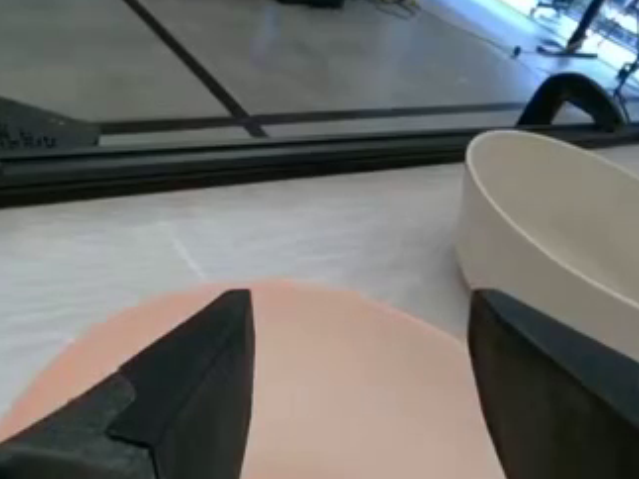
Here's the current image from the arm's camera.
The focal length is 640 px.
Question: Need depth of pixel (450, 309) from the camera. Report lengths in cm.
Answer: 33.2 centimetres.

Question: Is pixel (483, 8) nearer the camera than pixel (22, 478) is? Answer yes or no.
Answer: No.

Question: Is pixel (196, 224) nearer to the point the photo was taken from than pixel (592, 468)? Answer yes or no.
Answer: No.

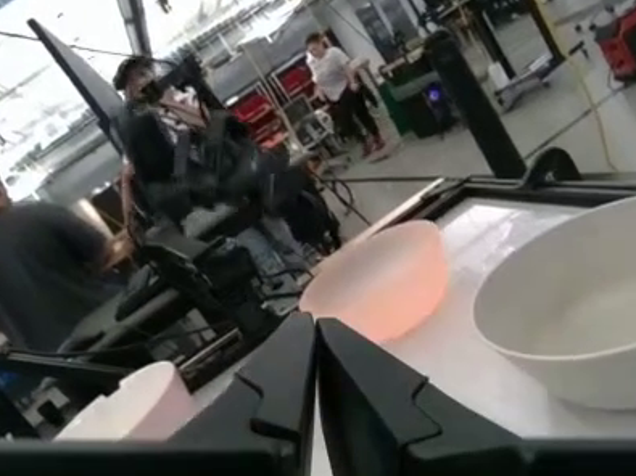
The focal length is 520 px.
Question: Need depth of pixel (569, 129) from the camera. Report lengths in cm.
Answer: 304.5 centimetres.

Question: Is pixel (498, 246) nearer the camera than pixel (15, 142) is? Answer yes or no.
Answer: Yes.

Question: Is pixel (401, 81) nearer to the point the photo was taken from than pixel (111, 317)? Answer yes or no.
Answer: No.

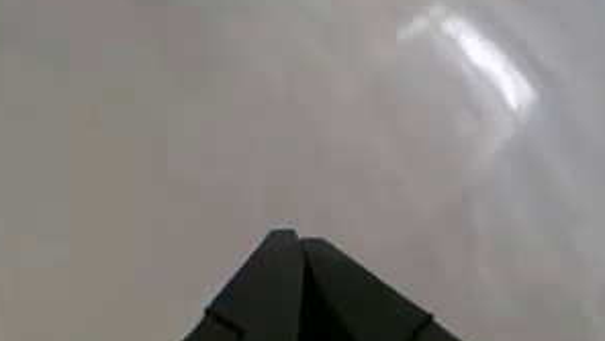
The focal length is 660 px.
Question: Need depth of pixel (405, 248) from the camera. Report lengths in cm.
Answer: 23.2 centimetres.

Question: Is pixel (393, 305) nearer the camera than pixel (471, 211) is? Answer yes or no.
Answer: Yes.

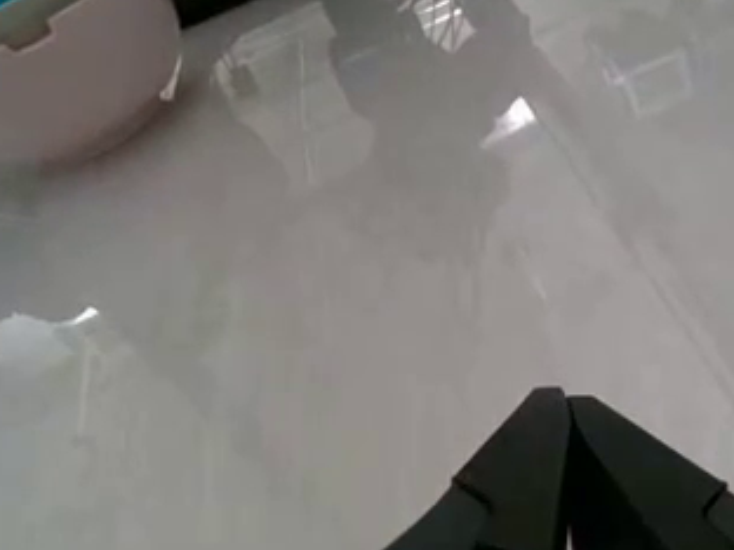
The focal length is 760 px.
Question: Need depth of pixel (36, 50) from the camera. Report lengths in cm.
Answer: 47.1 centimetres.

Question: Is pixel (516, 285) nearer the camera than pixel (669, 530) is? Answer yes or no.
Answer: No.

